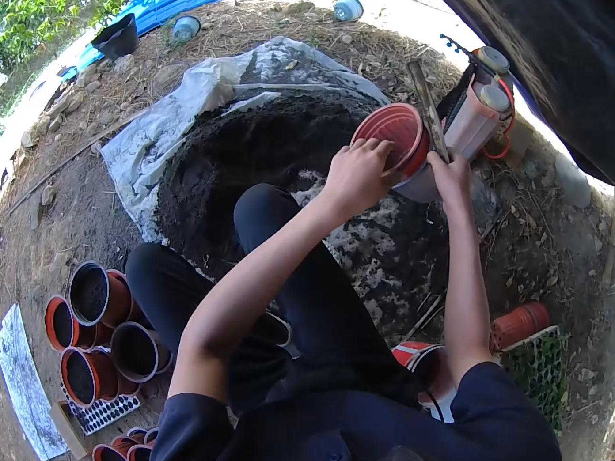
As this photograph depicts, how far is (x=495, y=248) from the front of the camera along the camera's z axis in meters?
0.976

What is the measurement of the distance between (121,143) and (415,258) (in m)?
1.460

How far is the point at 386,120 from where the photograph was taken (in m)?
0.540

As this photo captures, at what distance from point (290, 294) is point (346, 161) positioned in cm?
24.2

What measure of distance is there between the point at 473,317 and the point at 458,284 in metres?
0.062

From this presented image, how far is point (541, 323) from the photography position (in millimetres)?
707

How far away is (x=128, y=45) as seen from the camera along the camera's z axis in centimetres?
125.0

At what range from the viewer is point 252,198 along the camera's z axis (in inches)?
18.01

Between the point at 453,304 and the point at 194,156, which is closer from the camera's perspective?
the point at 453,304

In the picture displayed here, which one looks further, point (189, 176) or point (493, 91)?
point (189, 176)

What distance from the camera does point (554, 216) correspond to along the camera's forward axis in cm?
95.4

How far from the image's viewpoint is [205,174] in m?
0.899

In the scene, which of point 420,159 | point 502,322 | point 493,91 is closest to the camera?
point 420,159

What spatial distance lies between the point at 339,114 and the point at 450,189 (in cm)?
85.3

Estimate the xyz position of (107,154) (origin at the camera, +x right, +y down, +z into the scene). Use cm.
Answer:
(-101.6, -38.2, 106.7)

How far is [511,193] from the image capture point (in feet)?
3.322

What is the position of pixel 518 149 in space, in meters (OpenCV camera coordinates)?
(1.003, -0.397, 0.971)

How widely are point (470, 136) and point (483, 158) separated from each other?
37.4 cm

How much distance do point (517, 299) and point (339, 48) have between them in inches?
61.79

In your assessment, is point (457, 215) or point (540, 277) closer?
point (457, 215)

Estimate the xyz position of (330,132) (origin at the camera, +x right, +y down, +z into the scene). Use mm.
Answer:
(90, -400, 1057)

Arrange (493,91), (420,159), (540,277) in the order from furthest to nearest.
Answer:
(540,277) > (493,91) > (420,159)

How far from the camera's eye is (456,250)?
0.407 metres
